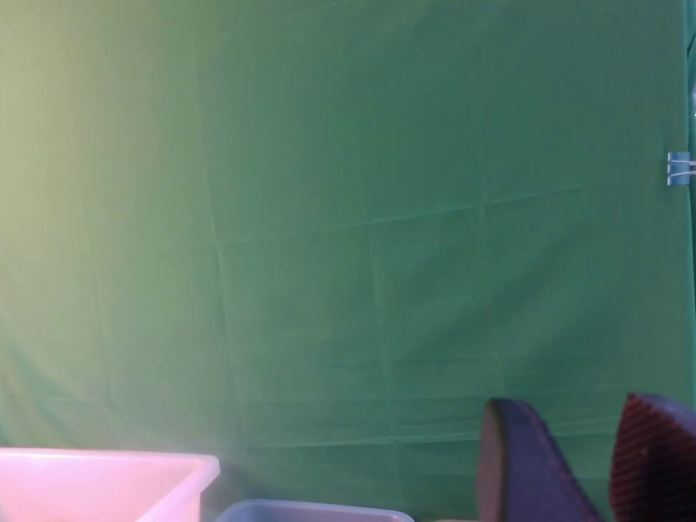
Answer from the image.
Comparing the spot at pixel (663, 104) with the spot at pixel (100, 142), the nearer to the camera is the spot at pixel (663, 104).
The distance between the lens and the spot at pixel (610, 318) is 0.672 m.
The spot at pixel (245, 464) is farther from the camera than the spot at pixel (541, 140) by 0.124 m.
Looking through the camera, the spot at pixel (451, 399) is about 0.724 m away.
The spot at pixel (382, 250) lies at roughly 0.735 m from the camera.
The Euclidean distance from the spot at pixel (663, 104) to the spot at pixel (451, 399) measures 0.366 m.
The spot at pixel (245, 464) and the spot at pixel (100, 142) sit about 0.442 m from each other.
